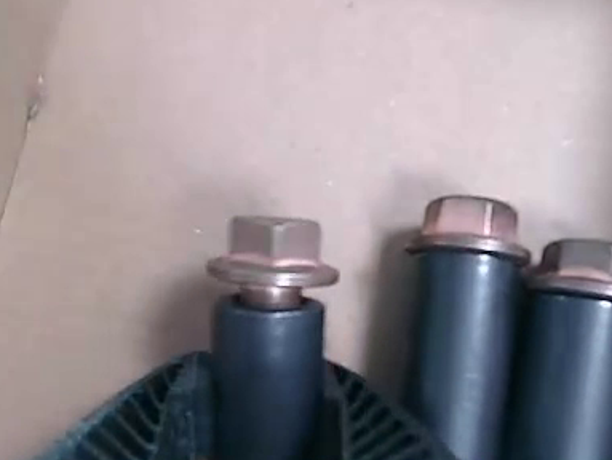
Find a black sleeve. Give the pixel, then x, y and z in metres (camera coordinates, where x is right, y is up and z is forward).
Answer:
(465, 356), at (0.026, -0.020, 0.115)

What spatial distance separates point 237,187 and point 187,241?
0.049 ft

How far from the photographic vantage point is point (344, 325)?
0.14m

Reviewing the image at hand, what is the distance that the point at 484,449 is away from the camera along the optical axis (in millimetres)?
113

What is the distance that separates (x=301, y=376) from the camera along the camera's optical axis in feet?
0.37

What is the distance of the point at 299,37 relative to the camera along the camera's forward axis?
152 millimetres

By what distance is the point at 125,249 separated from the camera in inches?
5.66

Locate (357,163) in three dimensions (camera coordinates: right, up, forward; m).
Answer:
(0.010, 0.013, 0.144)

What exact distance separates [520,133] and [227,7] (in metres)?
0.07

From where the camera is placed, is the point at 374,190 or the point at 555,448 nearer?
the point at 555,448

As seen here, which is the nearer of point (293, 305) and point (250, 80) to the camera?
point (293, 305)

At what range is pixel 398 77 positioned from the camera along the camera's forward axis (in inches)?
5.81

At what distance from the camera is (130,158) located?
0.15 m

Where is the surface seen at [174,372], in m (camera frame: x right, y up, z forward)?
(-0.023, -0.025, 0.122)

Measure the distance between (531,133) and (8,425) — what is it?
0.12 m

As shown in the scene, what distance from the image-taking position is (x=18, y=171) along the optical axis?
0.493 feet

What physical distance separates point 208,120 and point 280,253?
4.9 cm

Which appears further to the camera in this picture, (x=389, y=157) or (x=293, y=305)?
(x=389, y=157)
